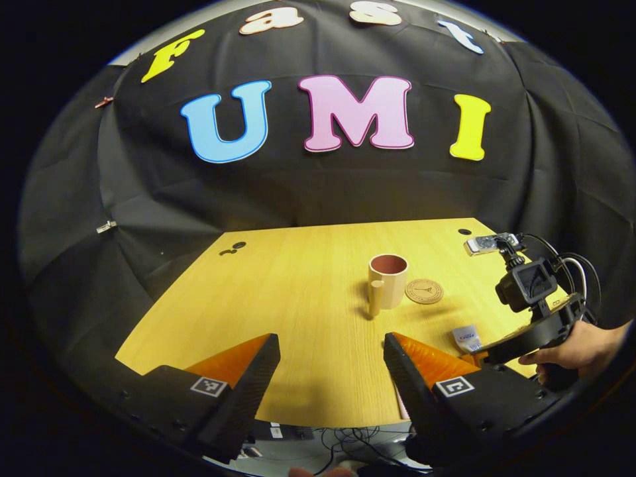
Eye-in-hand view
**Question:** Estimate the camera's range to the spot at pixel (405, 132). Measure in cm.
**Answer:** 55.9 centimeters, roughly.

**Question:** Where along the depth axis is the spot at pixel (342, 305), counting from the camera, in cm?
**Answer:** Looks like 41.2 centimeters.

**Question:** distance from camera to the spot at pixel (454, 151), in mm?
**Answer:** Roughly 565 millimeters from the viewpoint.

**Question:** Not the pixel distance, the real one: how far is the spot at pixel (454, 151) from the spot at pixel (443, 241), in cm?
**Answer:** It comes to 36.5 centimeters.

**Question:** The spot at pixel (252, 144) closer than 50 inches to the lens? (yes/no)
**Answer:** Yes

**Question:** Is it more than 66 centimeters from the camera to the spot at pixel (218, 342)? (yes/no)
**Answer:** No

